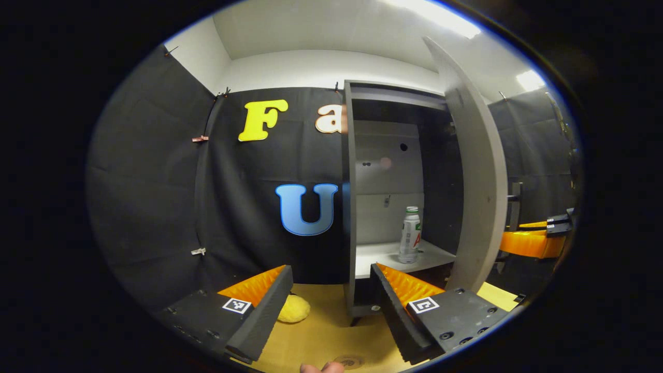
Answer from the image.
<question>Based on this photo, what's the distance between the spot at pixel x=364, y=201 and the spot at pixel x=327, y=68 in inches? Tell me briefly.</question>
<answer>~45.3 inches</answer>
<question>nearer the camera? the spot at pixel x=352, y=220 or the spot at pixel x=247, y=176
Answer in a sentence.</question>
<answer>The spot at pixel x=352, y=220 is closer.</answer>
<question>Camera-to-spot at pixel x=327, y=68 range in inches? Tell me briefly.</question>
<answer>37.6 inches from the camera.</answer>
<question>What is the depth value of the spot at pixel x=312, y=273 in inches? Answer in a sentence.</question>
<answer>The camera is 30.1 inches from the spot at pixel x=312, y=273.</answer>
<question>i need the depth for the spot at pixel x=274, y=176
Give it in inches. Tell me briefly.</question>
<answer>Looks like 31.0 inches.</answer>
<question>Compare the spot at pixel x=417, y=244 with the spot at pixel x=364, y=201: which one is closer to the camera? Tell me briefly.</question>
<answer>The spot at pixel x=417, y=244.</answer>
